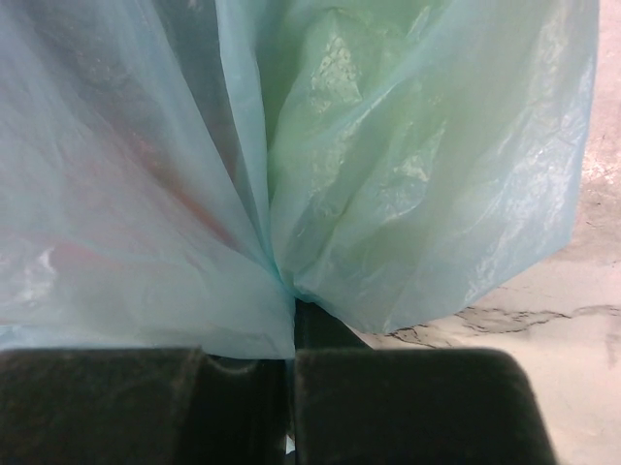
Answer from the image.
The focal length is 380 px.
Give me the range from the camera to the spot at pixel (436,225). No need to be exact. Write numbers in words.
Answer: thirteen centimetres
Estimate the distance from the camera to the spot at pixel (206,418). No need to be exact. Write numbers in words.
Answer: four centimetres
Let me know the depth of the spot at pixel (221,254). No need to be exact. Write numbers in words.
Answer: thirteen centimetres
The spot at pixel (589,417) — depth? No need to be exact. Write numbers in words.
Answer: fourteen centimetres
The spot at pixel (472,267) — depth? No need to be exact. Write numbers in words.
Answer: thirteen centimetres
